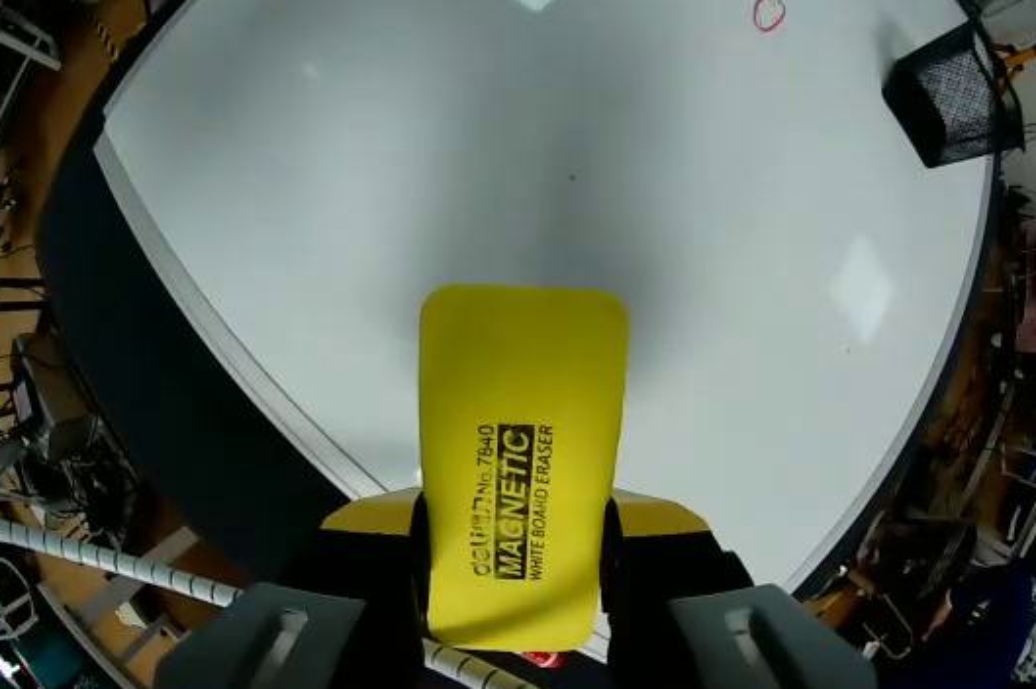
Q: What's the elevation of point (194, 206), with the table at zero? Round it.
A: approx. 0 centimeters
